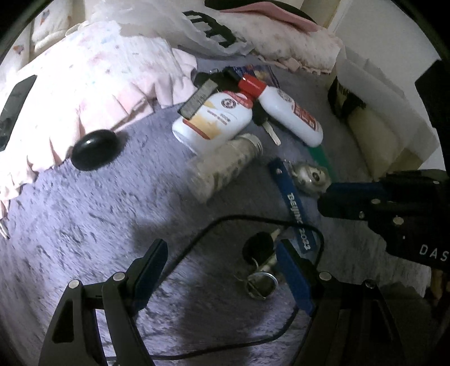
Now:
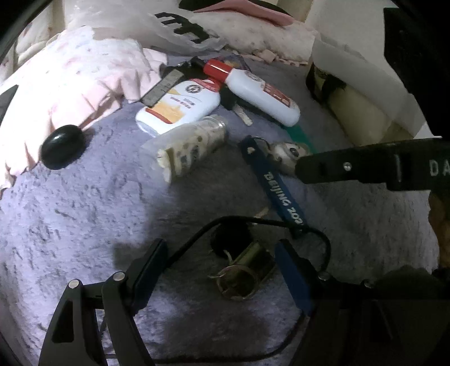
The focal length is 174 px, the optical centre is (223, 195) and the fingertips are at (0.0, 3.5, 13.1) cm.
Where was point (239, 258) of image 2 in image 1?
[263, 265]
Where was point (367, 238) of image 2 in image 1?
[367, 253]
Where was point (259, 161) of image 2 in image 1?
[284, 181]
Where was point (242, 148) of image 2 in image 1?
[271, 168]
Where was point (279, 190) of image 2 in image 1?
[297, 210]
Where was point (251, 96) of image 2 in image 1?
[282, 116]
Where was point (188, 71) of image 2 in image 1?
[222, 82]
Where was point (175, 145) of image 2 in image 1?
[220, 168]
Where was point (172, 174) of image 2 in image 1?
[213, 191]
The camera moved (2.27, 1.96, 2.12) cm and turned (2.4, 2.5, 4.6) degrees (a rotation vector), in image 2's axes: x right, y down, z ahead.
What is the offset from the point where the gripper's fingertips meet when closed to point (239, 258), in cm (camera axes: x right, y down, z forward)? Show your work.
Same point in image 1: (263, 265)
Lens distortion: too large to triangulate
Depth: about 12.0 cm
Right of the camera: about 1.2 cm
Down from the camera: about 4.5 cm
From the fingertips = (right, down, depth) - fingertips = (1.2, 4.5, 12.0) - (0.0, 3.5, 13.1) = (1.2, 1.0, -1.1) cm
Between the fingers? yes
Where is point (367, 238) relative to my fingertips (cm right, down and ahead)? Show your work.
Same point in image 1: (367, 253)
Lens distortion: too large to triangulate
Depth: about 15.1 cm
Right of the camera: about 17.5 cm
Down from the camera: about 5.2 cm
From the fingertips = (right, down, depth) - fingertips = (17.5, 5.2, 15.1) - (0.0, 3.5, 13.1) = (17.5, 1.7, 2.0) cm
Between the fingers? no
